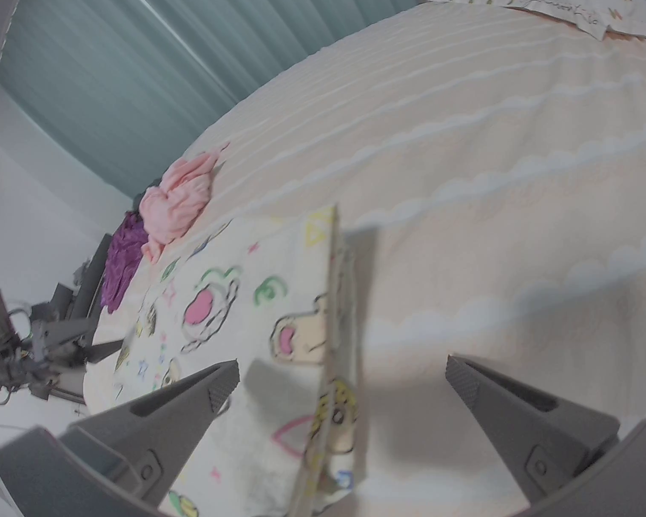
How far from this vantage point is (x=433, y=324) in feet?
0.315

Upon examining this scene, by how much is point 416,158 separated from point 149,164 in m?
2.305

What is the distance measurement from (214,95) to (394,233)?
1.686 meters

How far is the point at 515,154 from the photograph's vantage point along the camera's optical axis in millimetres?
105

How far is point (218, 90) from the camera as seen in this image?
115.5 centimetres

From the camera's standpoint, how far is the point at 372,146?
185 millimetres

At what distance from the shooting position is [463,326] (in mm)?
88

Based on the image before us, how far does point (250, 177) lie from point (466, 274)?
29.7 cm

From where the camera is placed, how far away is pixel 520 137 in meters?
0.107

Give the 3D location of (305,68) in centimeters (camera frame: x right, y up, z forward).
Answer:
(-7.4, 68.2, 63.7)

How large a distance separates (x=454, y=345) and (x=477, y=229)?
0.063 metres

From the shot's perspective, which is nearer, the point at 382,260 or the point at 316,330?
the point at 316,330

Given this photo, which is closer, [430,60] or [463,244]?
[463,244]

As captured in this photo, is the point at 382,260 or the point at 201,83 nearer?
the point at 382,260

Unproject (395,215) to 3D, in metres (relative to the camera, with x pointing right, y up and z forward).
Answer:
(0.047, 0.028, 0.137)

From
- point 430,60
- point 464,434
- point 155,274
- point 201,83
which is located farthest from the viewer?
point 201,83

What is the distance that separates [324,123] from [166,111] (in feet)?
5.695

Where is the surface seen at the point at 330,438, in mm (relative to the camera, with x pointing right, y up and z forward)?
(2, -81, 83)

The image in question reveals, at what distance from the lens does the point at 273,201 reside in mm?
228

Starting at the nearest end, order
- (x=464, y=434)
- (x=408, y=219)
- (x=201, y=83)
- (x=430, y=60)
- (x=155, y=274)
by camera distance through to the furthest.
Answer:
(x=464, y=434)
(x=408, y=219)
(x=430, y=60)
(x=155, y=274)
(x=201, y=83)

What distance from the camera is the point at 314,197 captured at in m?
0.192

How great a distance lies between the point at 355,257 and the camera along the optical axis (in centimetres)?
13.9

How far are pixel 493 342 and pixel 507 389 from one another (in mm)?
33
